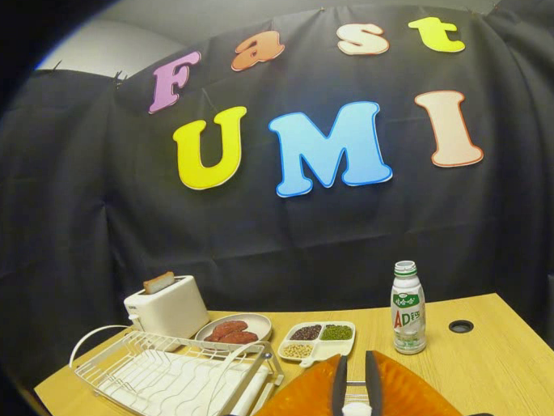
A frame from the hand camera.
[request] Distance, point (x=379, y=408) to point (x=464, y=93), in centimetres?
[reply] 90.0 centimetres.
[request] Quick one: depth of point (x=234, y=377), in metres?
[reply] 0.385 metres.
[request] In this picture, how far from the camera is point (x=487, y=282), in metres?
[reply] 0.567 metres.
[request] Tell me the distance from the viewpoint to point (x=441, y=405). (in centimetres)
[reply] 5.6 centimetres.
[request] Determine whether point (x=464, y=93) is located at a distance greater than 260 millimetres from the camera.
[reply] Yep.
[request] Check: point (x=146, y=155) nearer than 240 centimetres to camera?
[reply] Yep.
